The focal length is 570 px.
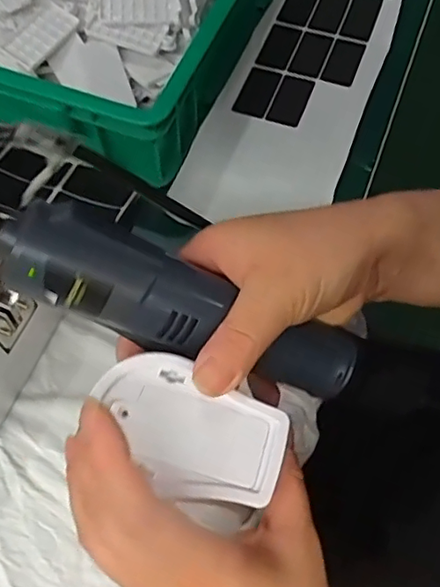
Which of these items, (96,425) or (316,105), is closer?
(96,425)

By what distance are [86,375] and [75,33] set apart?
264 mm

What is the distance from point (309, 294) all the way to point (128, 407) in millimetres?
97

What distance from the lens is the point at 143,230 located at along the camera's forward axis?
0.457m

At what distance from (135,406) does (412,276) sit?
16.0 centimetres

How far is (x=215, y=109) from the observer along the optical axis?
19.72 inches

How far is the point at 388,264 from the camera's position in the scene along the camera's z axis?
11.37 inches

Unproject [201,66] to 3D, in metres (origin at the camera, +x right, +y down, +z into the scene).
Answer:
(-0.014, -0.179, 0.468)

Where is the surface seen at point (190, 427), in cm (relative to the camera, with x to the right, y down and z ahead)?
(-1.3, 6.1, 25.3)

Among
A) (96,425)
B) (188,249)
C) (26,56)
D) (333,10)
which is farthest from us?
(333,10)

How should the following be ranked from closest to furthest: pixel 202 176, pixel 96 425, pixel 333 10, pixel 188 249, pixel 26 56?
pixel 96 425, pixel 188 249, pixel 26 56, pixel 202 176, pixel 333 10

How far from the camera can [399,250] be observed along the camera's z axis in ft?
0.936

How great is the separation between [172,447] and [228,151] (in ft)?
1.014

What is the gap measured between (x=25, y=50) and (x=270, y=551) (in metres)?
0.393

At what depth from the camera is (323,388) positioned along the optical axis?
0.990ft

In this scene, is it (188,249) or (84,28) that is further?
(84,28)

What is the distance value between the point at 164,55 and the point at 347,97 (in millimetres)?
166

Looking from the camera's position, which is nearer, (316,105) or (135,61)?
(135,61)

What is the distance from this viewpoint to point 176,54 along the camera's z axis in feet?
1.519

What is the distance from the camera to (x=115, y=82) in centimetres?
44.8

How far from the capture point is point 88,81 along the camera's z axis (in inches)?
17.66

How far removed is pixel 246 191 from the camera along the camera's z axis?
48.6cm

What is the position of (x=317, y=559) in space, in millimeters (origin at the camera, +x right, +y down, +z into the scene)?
(43, 117, 241)
